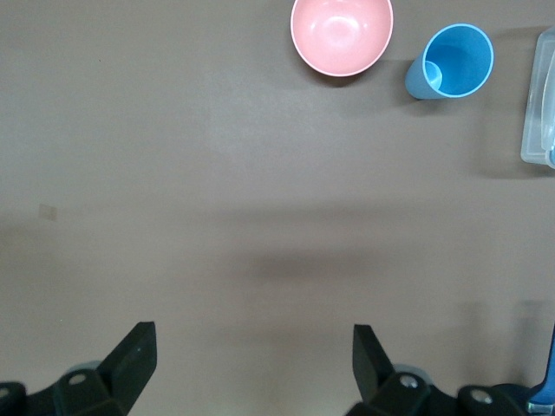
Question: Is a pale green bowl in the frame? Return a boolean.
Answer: False

